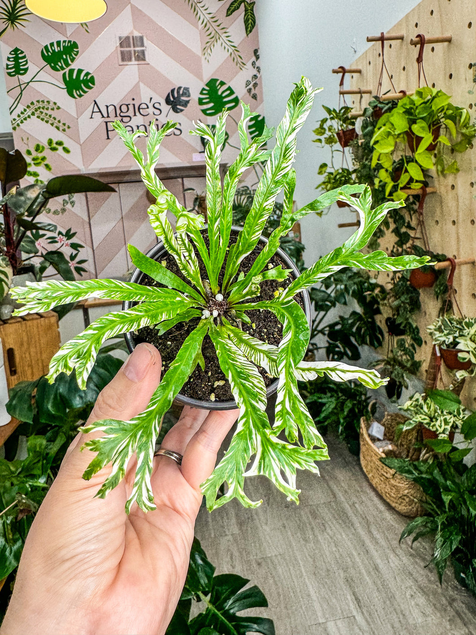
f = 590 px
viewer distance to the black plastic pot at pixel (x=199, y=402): 31.8 cm.
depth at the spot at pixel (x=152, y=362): 29.9 cm.
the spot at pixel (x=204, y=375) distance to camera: 32.5 cm.
